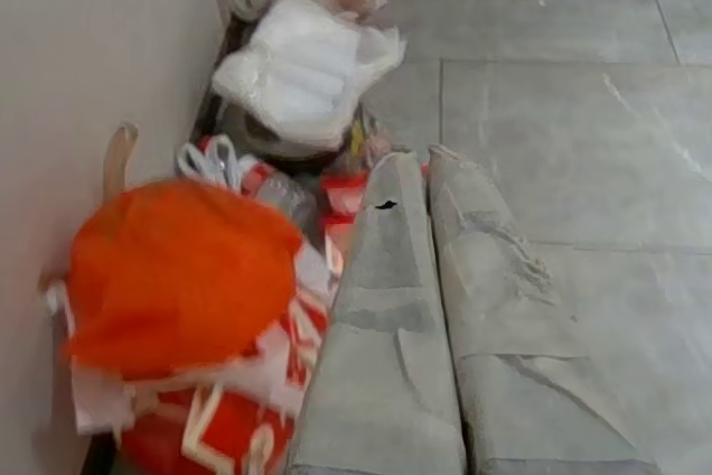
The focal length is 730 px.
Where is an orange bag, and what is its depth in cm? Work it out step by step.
Location: (181, 254)
Endpoints: (70, 268), (292, 296)
Apparent span = √((292 - 70)² + (296 - 268)²) = 224 px
True span ≈ 19.0 cm
Distance = focal length · true span / apparent span = 730 · 19.0 / 224 = 61.9 cm
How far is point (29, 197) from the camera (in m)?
0.626
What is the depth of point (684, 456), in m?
0.775
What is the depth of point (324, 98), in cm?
100.6
